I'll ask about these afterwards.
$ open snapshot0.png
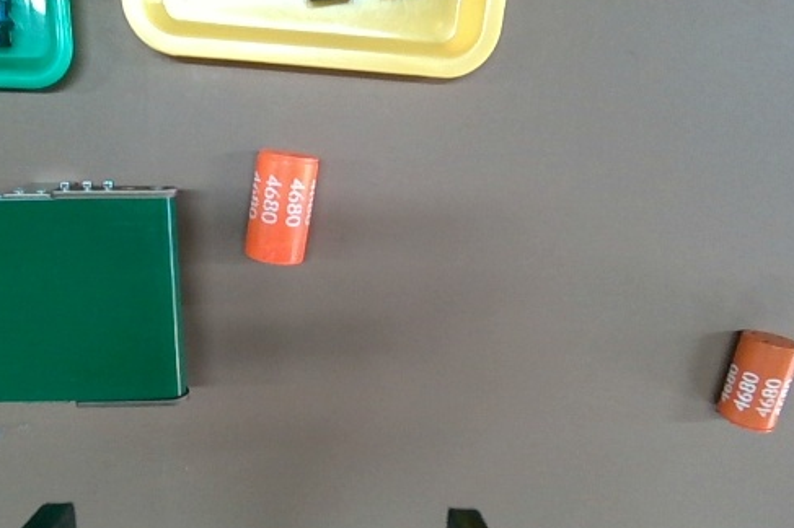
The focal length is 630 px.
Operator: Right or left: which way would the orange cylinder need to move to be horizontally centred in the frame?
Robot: left
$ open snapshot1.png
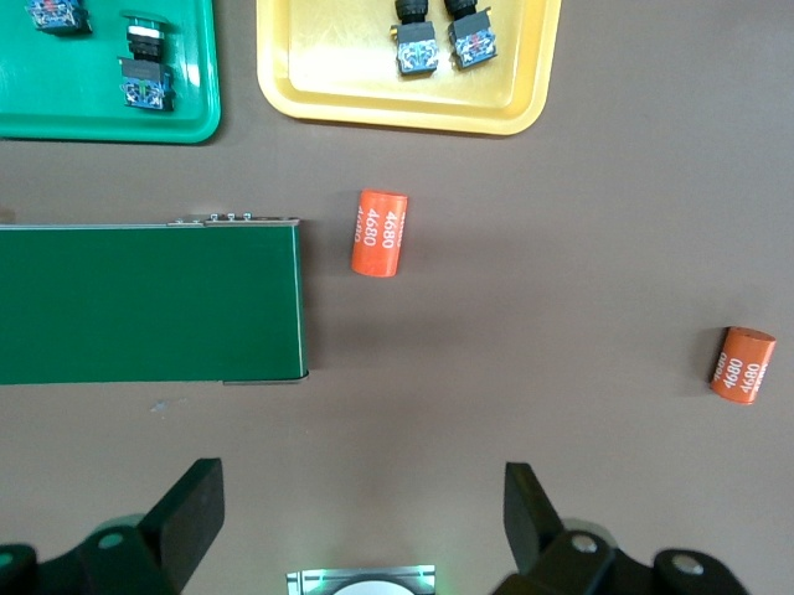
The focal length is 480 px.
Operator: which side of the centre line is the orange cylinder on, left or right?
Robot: right
